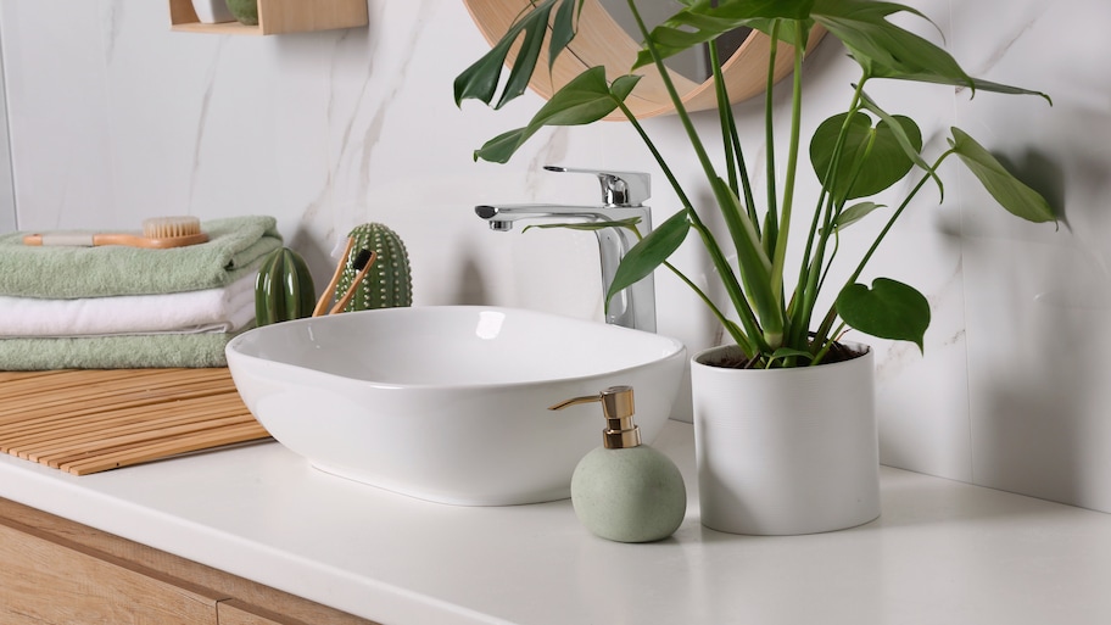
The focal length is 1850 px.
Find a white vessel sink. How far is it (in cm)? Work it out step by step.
Location: (450, 397)
Edges: (241, 394), (673, 397)
Span in the image = sqrt((673 - 241)**2 + (397 - 394)**2) = 432 px
Physical span ~ 41.8 cm
Distance = focal length * physical span / span in the image = 1850 * 41.8 / 432 = 179.0 cm
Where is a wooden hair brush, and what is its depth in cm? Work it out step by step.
Location: (148, 239)
Edges: (23, 241), (206, 234)
Span in the image = sqrt((206 - 23)**2 + (241 - 234)**2) = 183 px
Physical span ~ 24.6 cm
Distance = focal length * physical span / span in the image = 1850 * 24.6 / 183 = 248.7 cm
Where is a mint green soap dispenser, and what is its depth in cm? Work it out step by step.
Location: (625, 478)
Edges: (597, 395), (647, 541)
Span in the image = sqrt((647 - 597)**2 + (541 - 395)**2) = 154 px
Physical span ~ 13.5 cm
Distance = focal length * physical span / span in the image = 1850 * 13.5 / 154 = 162.2 cm
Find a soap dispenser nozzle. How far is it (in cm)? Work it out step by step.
Location: (613, 416)
Edges: (586, 395), (640, 439)
Span in the image = sqrt((640 - 586)**2 + (439 - 395)**2) = 70 px
Physical span ~ 6.1 cm
Distance = focal length * physical span / span in the image = 1850 * 6.1 / 70 = 161.2 cm
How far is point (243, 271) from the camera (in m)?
2.44
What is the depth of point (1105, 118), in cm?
158.6
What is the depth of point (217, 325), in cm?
241.5
